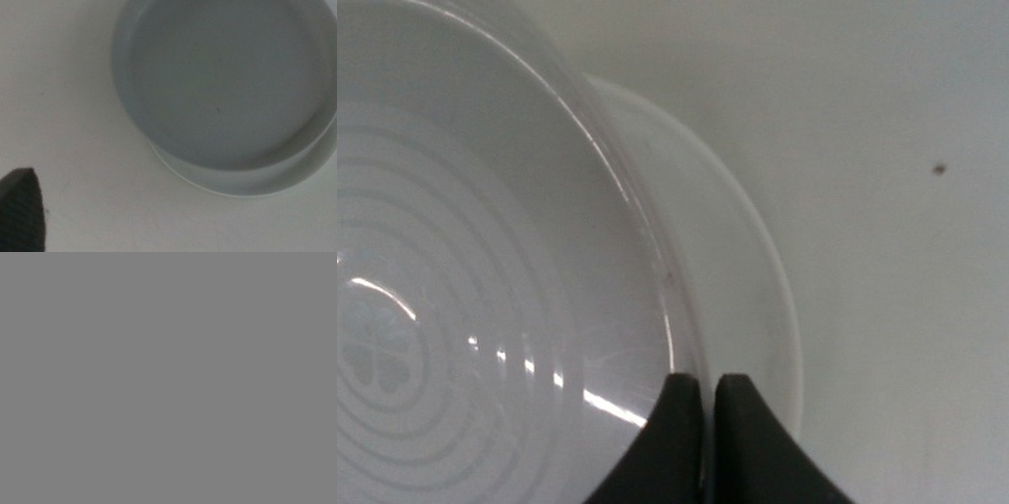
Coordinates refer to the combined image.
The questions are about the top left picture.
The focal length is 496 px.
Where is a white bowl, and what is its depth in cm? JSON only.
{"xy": [269, 188], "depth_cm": 41.7}
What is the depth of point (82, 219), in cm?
42.0
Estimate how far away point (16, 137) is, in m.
0.462
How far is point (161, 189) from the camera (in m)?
0.428
